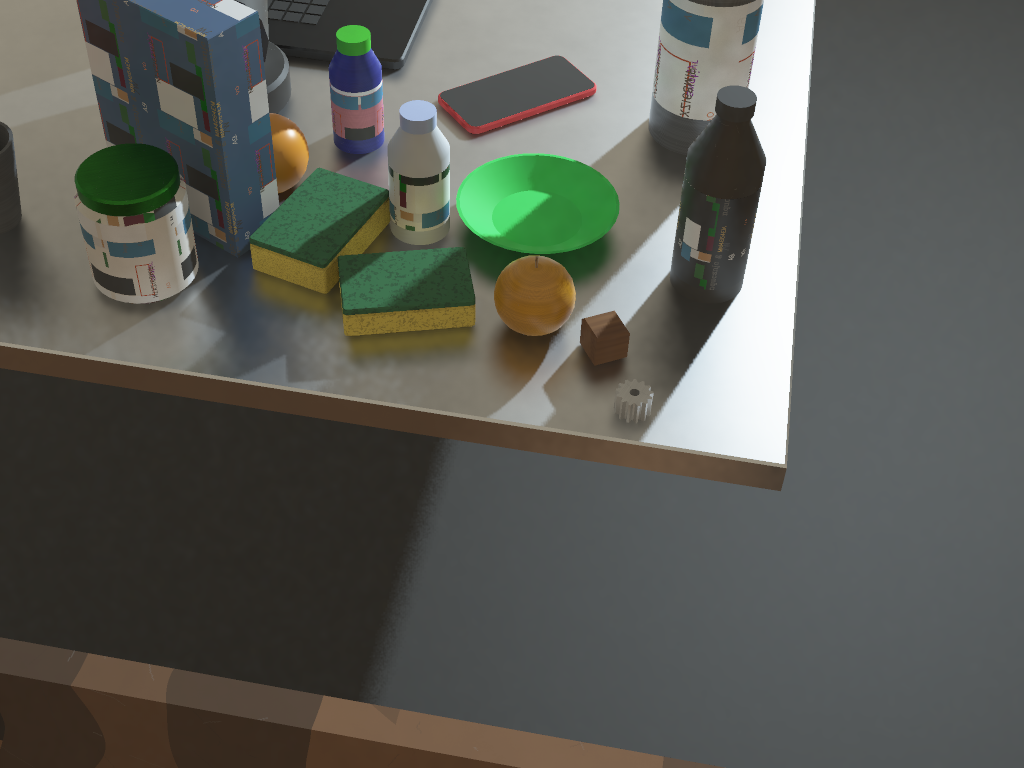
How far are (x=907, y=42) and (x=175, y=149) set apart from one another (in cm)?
234.9

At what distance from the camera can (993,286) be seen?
8.307 feet

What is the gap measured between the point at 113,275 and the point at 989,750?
1.335m

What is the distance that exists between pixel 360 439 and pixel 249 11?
47.76 inches

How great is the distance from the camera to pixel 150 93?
3.688 feet

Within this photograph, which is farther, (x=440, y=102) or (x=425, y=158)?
(x=440, y=102)

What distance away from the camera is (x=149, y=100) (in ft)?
3.710

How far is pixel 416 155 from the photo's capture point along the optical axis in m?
1.143

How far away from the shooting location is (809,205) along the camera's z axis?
2685mm

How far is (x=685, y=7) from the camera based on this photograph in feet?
3.973

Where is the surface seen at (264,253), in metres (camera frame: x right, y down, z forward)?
(-0.203, -0.107, 1.153)

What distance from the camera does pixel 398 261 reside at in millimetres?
1142

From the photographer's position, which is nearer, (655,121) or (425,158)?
(425,158)

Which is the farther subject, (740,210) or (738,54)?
(738,54)

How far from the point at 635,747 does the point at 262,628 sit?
54.1 centimetres

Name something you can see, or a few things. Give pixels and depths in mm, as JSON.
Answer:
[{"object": "sponge", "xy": [319, 229], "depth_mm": 1160}]

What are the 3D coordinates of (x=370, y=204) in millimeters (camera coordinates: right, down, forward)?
(-120, -152, 1186)

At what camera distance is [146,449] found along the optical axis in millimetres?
2191
